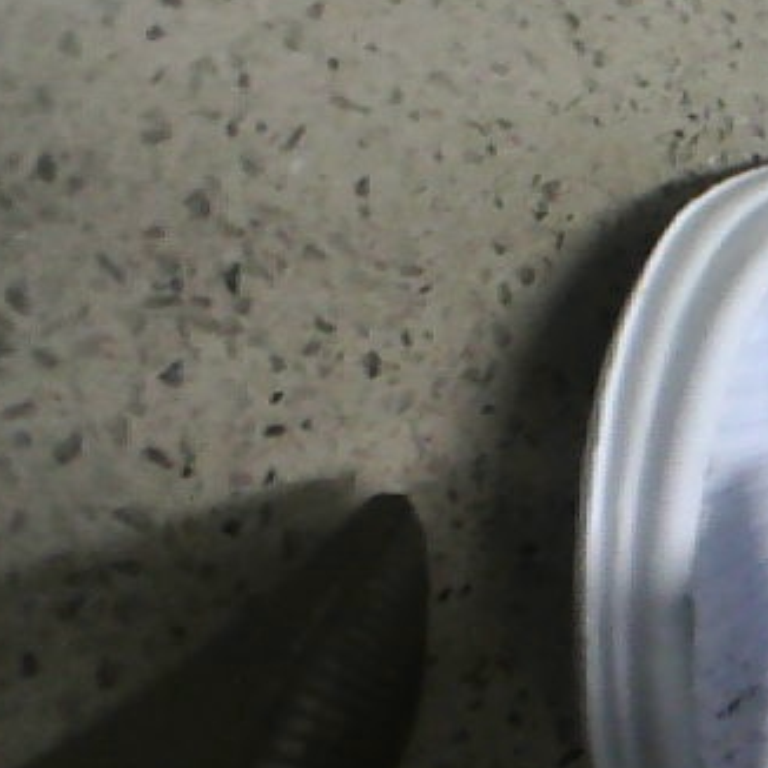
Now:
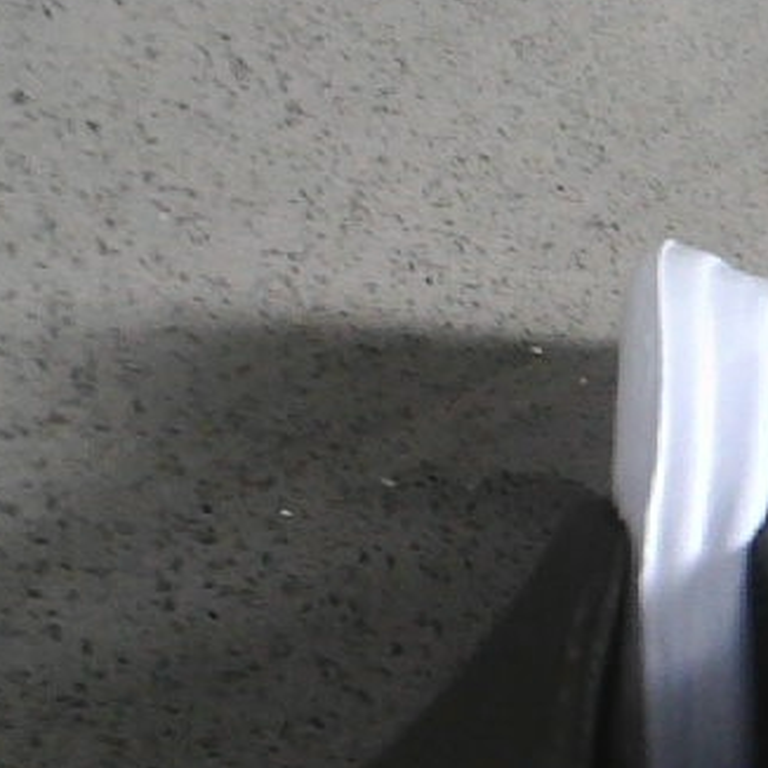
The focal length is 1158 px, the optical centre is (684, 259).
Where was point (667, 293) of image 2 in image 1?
moved
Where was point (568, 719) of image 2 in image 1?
on the gripper
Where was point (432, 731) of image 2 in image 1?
on the gripper
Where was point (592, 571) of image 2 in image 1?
on the gripper
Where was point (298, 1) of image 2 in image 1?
out of view
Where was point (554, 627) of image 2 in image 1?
on the gripper
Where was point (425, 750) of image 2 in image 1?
on the gripper
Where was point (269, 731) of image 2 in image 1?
out of view
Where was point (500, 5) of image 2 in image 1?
out of view
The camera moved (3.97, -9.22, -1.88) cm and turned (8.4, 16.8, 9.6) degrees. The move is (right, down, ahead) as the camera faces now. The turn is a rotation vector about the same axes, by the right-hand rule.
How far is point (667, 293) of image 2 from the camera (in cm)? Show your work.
In image 1: it moved, so can't triangulate
Depth ~ 13.4 cm
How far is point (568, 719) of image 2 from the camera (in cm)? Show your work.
In image 1: it moves with the camera, so can't triangulate
Depth ~ 7.6 cm
